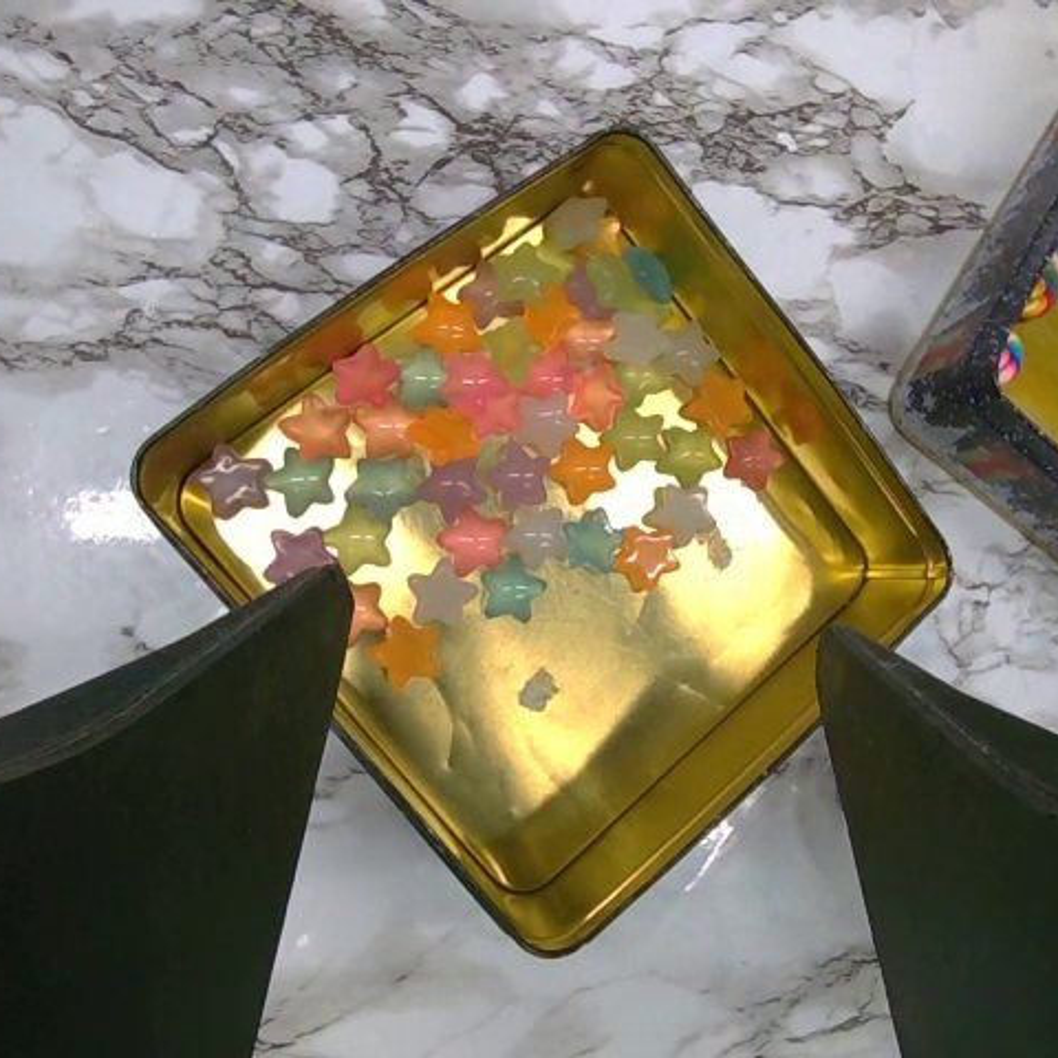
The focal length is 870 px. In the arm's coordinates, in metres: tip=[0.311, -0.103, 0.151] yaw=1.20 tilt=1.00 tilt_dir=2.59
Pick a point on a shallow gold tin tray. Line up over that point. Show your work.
Shallow gold tin tray: at (556, 805)
Going straight down, the gripper lands at: (480, 638)
Gap right in the image ≈ 0.024 m
Gap up in the image ≈ -0.054 m
Image right, in the arm's axes = (cos(yaw), sin(yaw)) = (cos(1.20), sin(1.20)) = (0.362, 0.932)
Image up, in the arm's axes = (-sin(yaw), cos(yaw)) = (-0.932, 0.362)
Move = gap right · image right + gap up · image up = 0.024 · (0.362, 0.932) + (-0.054) · (-0.932, 0.362) = (0.059, 0.003) m
Goal = tip + move = (0.311, -0.103) + (0.059, 0.003) = (0.370, -0.100) m
Distance to move = √(0.059² + 0.003²) = 0.059 m
Lined up to begin with (within 0.02 m)? 0.059 ≥ 0.02, so no
